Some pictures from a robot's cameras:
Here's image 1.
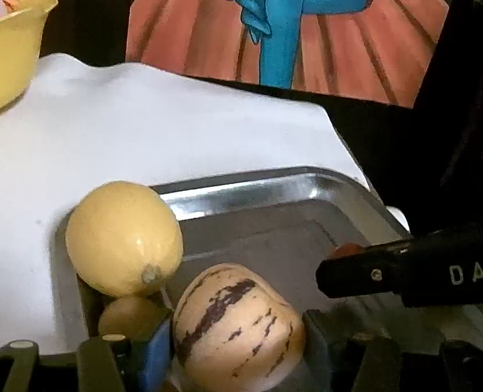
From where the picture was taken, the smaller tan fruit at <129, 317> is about 6.5 inches away.
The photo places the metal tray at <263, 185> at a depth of 11.2 inches.
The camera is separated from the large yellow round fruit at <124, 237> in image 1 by 7.1 inches.
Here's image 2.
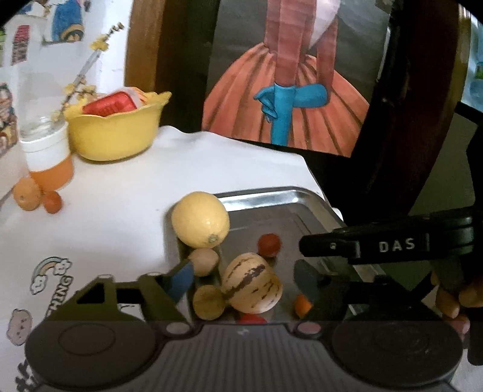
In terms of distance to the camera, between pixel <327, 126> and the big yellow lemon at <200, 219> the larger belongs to pixel <327, 126>.
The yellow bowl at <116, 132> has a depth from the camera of 11.3 inches.
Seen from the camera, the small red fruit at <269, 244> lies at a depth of 8.6 inches.
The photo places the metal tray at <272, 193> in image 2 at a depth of 11.8 inches.
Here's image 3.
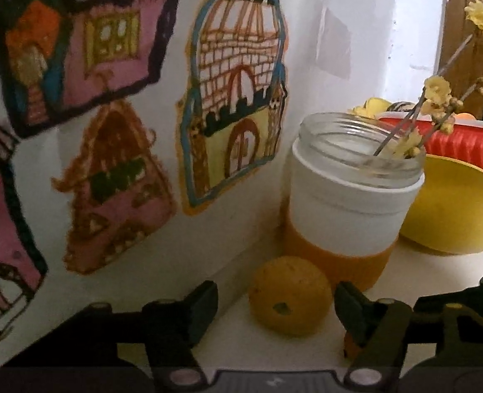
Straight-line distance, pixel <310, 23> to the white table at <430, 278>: 8.3 inches.
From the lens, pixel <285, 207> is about 8.4 inches away.
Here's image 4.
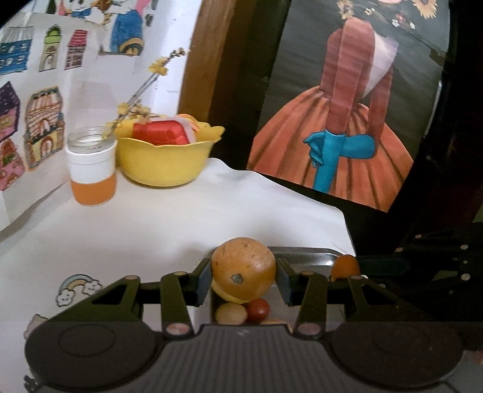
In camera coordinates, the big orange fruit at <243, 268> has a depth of 5.6 inches.
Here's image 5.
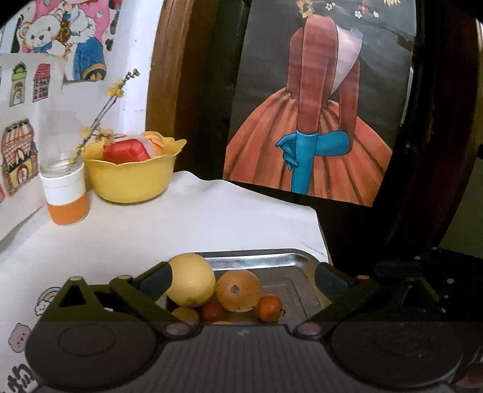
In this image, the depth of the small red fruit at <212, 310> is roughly 8.1 inches.
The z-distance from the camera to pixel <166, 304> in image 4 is 2.9 inches.
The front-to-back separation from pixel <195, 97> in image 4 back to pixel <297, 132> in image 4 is 8.7 inches.
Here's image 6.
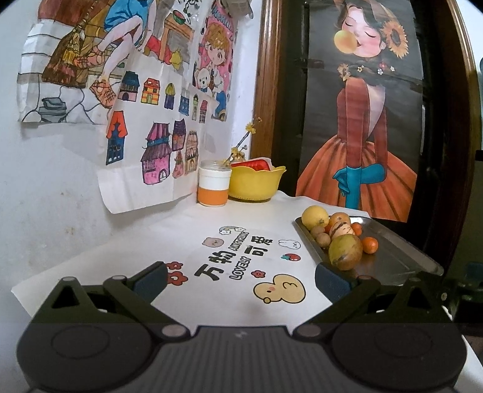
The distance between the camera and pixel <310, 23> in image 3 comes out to 6.5 inches.
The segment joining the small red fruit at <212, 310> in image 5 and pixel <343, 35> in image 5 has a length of 32.0 inches.
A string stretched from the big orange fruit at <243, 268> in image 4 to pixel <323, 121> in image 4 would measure 25.5 inches.
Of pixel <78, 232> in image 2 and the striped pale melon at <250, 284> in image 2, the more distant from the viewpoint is pixel <78, 232> in image 2.
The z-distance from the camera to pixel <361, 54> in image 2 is 22.4 inches.
